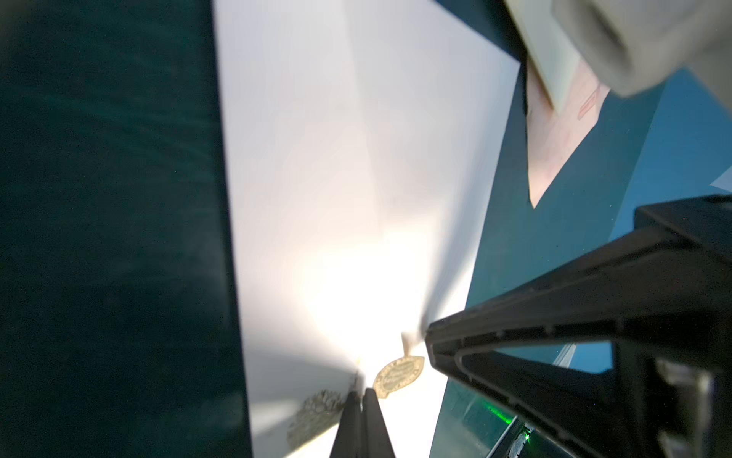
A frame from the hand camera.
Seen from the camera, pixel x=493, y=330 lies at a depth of 90 millimetres.
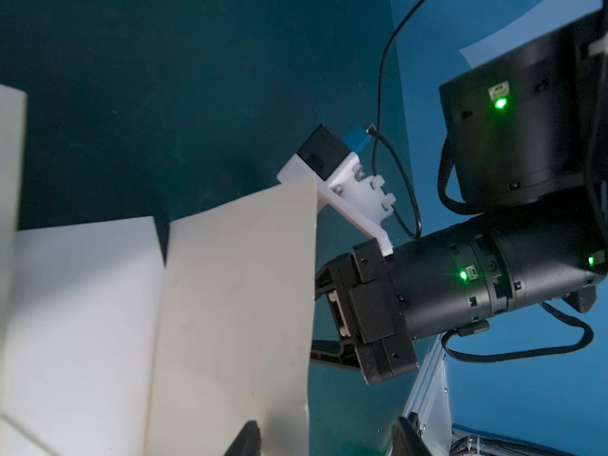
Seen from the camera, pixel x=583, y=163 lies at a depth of 109 millimetres.
